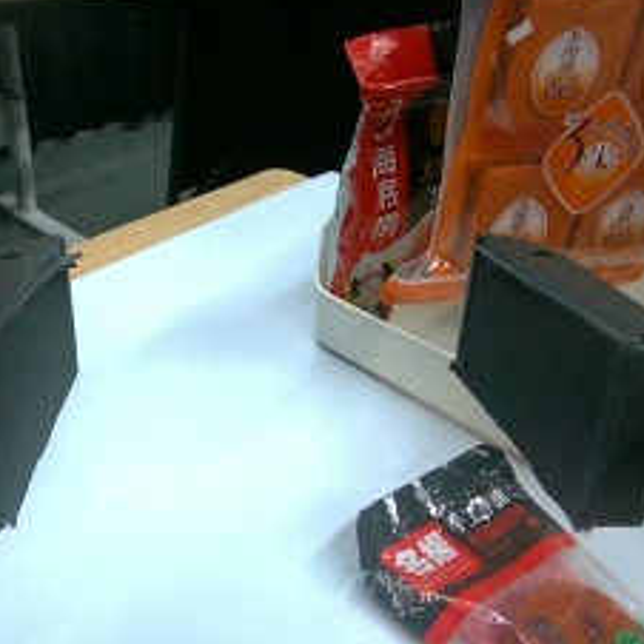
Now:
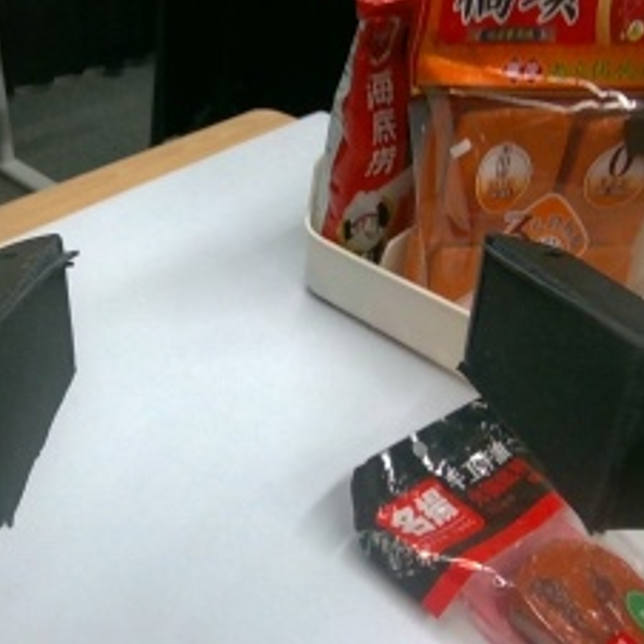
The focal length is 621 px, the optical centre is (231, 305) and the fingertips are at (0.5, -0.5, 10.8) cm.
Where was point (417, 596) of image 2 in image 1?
[419, 633]
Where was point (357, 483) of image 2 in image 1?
[362, 524]
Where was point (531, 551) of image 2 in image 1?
[526, 591]
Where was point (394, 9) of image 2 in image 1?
[396, 94]
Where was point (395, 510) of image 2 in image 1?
[398, 551]
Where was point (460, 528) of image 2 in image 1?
[459, 569]
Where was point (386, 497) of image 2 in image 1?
[390, 539]
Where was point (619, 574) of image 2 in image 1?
[610, 614]
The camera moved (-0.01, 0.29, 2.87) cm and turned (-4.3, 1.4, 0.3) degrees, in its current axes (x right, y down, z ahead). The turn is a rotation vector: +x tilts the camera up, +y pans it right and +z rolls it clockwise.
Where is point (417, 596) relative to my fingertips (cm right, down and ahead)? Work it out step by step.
In image 1: (419, 633)
Lens distortion: small
Without the rotation = (419, 633) rotated by (4.3, -1.4, -0.3) degrees = (398, 573)
Disparity in y = 573 − 596 = -23 px
Pixels from centre = 573 − 305 = 268 px
Depth = (focal length × move down − pixels from centre × move ahead) / disparity = (621 × 0.29 − 268 × 2.87) / (-23) = (180.09 − 769.16) / (-23) = -589.07 / (-23) = 25.6 cm
Right of the camera ≈ 7.8 cm
Down from the camera ≈ 12.1 cm
From the fingertips = (right, down, depth) − fingertips = (7.8, 12.1, 25.6) − (0.5, -0.5, 10.8) = (7.3, 12.6, 14.8) cm
If I closed now, would that point be between the fingertips? no
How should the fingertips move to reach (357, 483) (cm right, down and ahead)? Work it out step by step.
In image 1: (362, 524)
Lens distortion: small, but there's too little parallax to triangulate reliably
Estimated depth ≈ 27.8 cm
Right of the camera = (x − centre x) × depth / focal length = (357 − 231) × 27.8 / 621 = 5.6 cm
Down from the camera = (y − centre y) × depth / focal length = (483 − 305) × 27.8 / 621 = 8.0 cm
From the fingertips = (right, down, depth) − fingertips = (5.6, 8.0, 27.8) − (0.5, -0.5, 10.8) = (5.1, 8.5, 17.0) cm
If I closed now, would that point be between the fingertips? no
